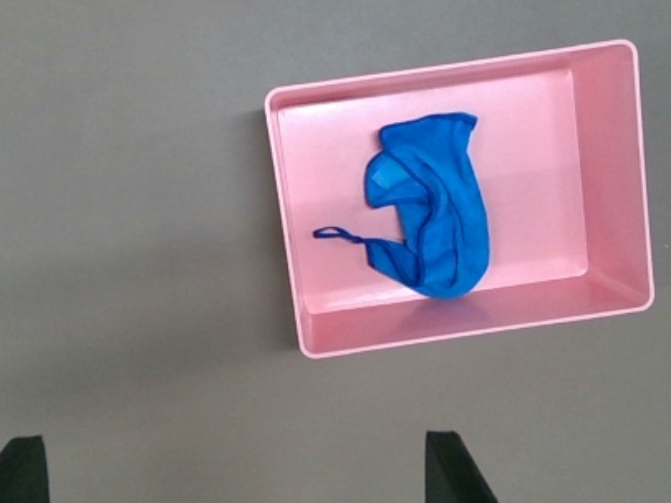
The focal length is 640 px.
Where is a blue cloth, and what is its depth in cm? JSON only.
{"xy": [419, 172], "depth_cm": 63.0}
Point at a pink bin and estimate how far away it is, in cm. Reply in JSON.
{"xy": [557, 144], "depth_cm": 64.6}
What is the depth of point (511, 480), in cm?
69.6
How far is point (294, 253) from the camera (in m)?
0.608
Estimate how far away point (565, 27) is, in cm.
63.3
